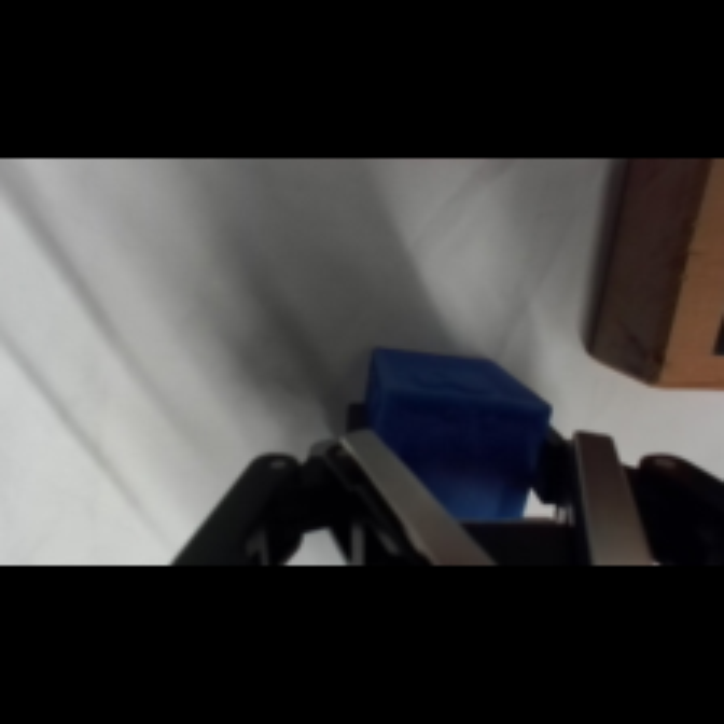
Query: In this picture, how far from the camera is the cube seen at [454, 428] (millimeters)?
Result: 124 millimeters
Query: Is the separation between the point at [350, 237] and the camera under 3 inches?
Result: No
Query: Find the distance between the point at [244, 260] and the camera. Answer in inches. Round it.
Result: 6 inches
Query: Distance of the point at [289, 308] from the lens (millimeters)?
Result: 164 millimeters
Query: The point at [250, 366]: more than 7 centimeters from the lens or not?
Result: Yes
